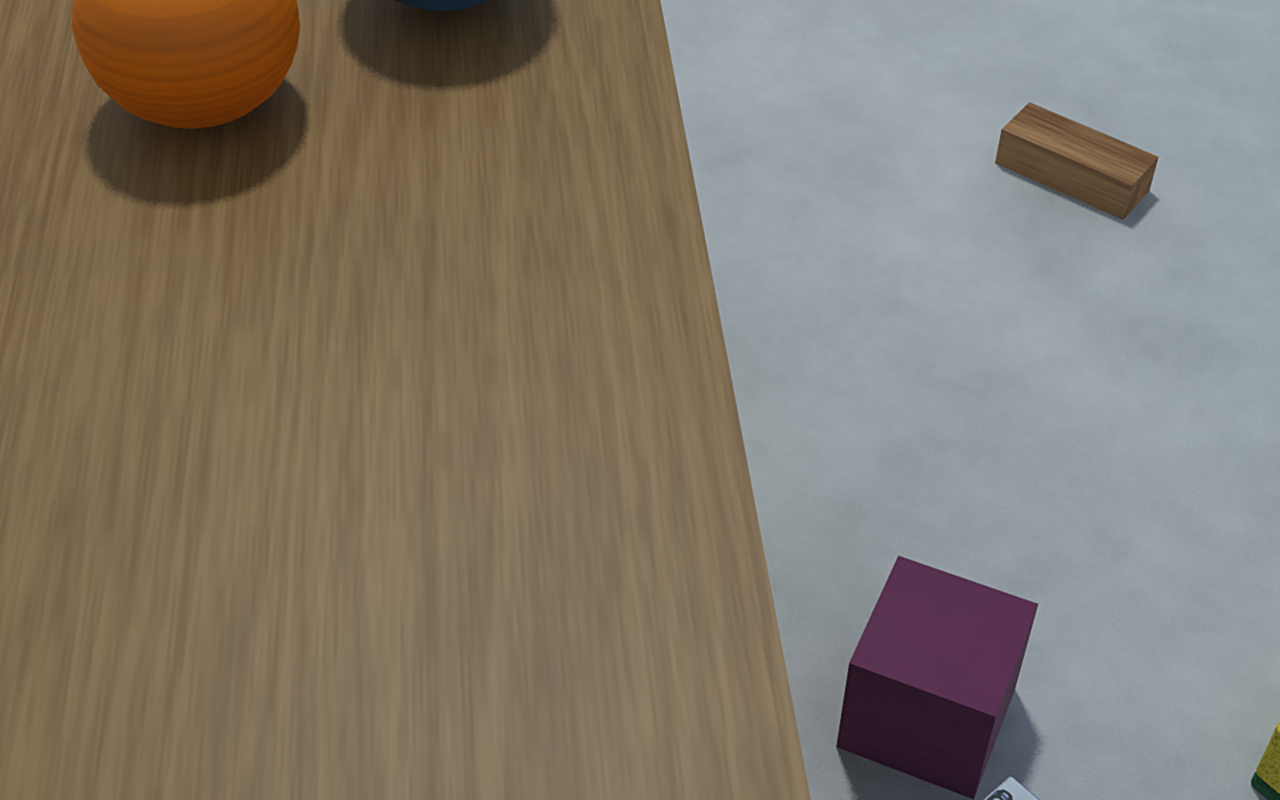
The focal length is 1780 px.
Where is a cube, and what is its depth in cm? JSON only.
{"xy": [934, 675], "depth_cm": 56.5}
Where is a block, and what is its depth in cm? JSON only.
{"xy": [1076, 160], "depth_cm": 79.4}
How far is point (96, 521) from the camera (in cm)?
40.4
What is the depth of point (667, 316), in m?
0.453
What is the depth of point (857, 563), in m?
0.659
